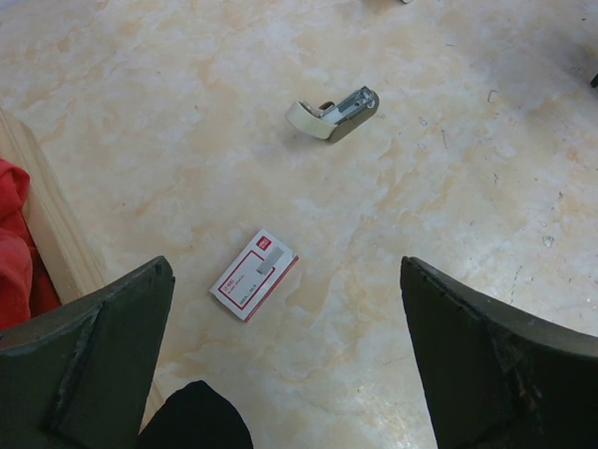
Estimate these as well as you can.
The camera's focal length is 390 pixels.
- Can you confirm the red-and-white box at pixel 266,259 lies to the right of the end effector? Format: JSON
- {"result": false}
- From the camera, how far is the red-and-white box at pixel 266,259 (centimeters)? Format: JSON
- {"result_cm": 31.8}
